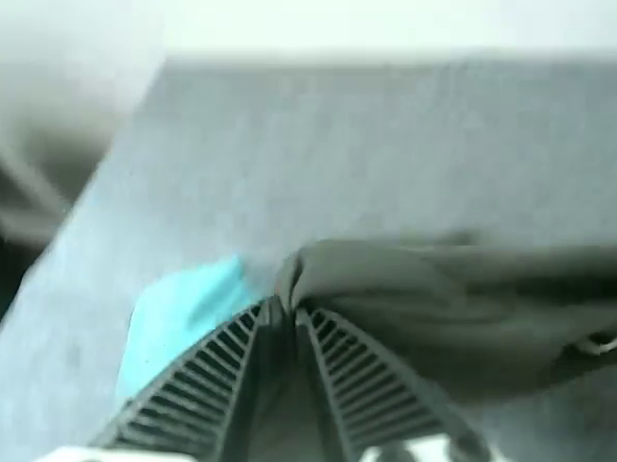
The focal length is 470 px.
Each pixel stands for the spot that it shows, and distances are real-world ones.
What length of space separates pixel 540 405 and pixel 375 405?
0.843 feet

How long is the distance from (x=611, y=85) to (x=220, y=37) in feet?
1.294

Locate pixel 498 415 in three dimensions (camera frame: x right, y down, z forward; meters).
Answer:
(0.120, 0.117, 0.299)

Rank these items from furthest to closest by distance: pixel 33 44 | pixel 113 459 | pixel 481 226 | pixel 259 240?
pixel 33 44
pixel 259 240
pixel 481 226
pixel 113 459

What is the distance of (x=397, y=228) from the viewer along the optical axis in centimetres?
38.6

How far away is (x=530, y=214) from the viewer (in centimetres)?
36.0

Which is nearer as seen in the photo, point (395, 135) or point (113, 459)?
point (113, 459)

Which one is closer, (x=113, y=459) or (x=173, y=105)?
(x=113, y=459)

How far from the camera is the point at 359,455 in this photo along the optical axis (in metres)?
0.077

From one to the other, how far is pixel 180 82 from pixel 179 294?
31.7 cm

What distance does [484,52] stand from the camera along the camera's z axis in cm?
45.7

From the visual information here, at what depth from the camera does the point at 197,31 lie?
0.539 metres

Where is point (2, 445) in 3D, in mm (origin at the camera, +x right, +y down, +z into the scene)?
(-248, 174, 384)

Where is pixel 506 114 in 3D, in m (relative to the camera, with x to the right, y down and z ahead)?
(0.174, -0.102, 0.413)

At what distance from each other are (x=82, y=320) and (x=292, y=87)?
0.309 meters

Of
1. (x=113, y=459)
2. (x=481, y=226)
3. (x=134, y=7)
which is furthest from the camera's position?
(x=134, y=7)

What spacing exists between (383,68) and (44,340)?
414mm

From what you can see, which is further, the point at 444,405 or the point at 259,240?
the point at 259,240

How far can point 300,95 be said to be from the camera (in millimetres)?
497

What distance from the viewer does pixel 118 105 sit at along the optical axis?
2.227 ft

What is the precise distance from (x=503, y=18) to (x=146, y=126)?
38.4 centimetres

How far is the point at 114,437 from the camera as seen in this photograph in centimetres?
8.1

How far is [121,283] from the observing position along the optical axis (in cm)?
43.4
